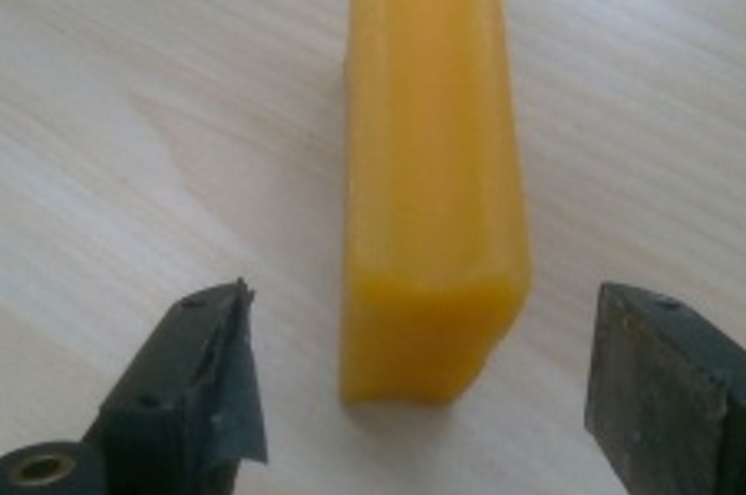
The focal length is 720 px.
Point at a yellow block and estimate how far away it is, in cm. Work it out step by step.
Pixel: (434, 140)
Endpoints: (349, 145), (517, 149)
Apparent span = √((517 - 349)² + (149 - 145)²) = 168 px
True span ≈ 2.8 cm
Depth = focal length × true span / apparent span = 720 × 2.8 / 168 = 12.0 cm
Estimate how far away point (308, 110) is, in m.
0.208
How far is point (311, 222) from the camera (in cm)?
19.2
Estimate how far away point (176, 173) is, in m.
0.198
